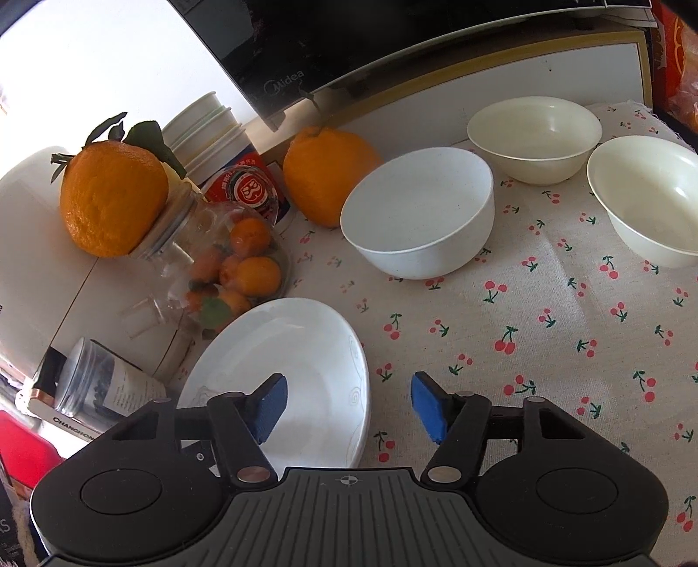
range delta the point at x=542, y=142 minus the point at x=338, y=328 = 3 cm
sensor-to-point at x=554, y=125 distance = 21 cm
the point at x=168, y=371 → the point at x=514, y=92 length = 47 cm
camera depth of the point at x=514, y=92 = 26 cm
the point at x=192, y=360–the point at x=554, y=125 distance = 42 cm
